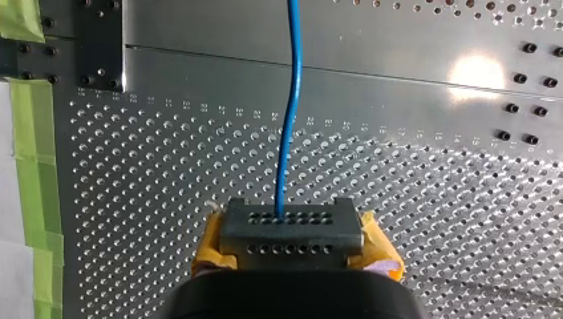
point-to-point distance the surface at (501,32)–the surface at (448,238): 0.230 metres.
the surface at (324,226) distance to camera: 0.115 metres.
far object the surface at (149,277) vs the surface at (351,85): The surface at (149,277).
